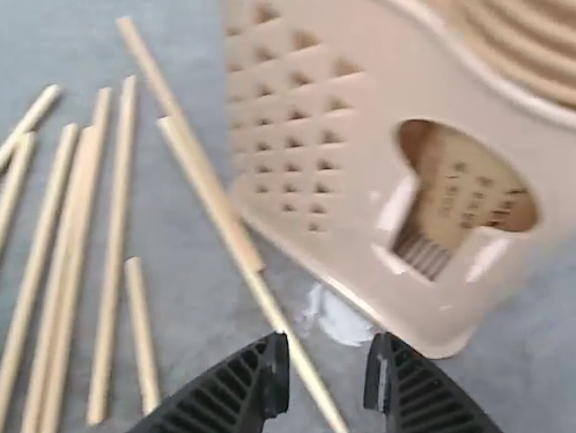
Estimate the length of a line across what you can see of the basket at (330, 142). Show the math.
Actual size ≈ 12.8 cm
Edge pixels: (223, 18), (555, 246)
Size in pixels = sqrt((555 - 223)^2 + (246 - 18)^2) = 403 px
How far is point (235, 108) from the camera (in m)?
0.21
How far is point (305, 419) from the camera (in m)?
0.23
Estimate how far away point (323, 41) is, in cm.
14.8
